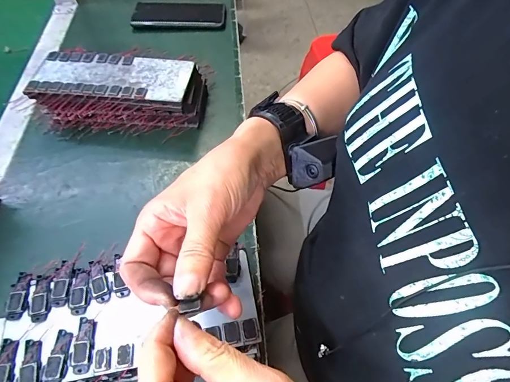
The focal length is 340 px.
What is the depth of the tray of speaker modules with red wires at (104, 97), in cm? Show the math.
Endpoints: (24, 88), (206, 100)
Real size ≈ 24.6 cm
Size in the image = √((206 - 24)² + (100 - 88)²) = 182 px
Distance = focal length · real size / size in the image = 340 · 24.6 / 182 = 46.0 cm
